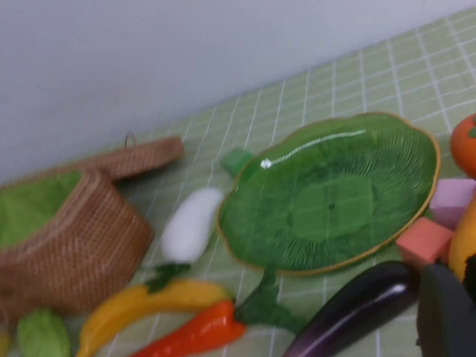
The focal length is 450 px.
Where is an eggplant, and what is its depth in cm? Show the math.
Location: (380, 293)
Edge pixels: (336, 294), (363, 337)
Size in pixels = sqrt((363 - 336)^2 + (337 - 294)^2) = 51 px
True size: about 3.9 cm
Distance = focal length * true size / size in pixels = 450 * 3.9 / 51 = 34.4 cm
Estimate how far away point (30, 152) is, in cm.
104.2
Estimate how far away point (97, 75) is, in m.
0.874
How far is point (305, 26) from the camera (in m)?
0.766
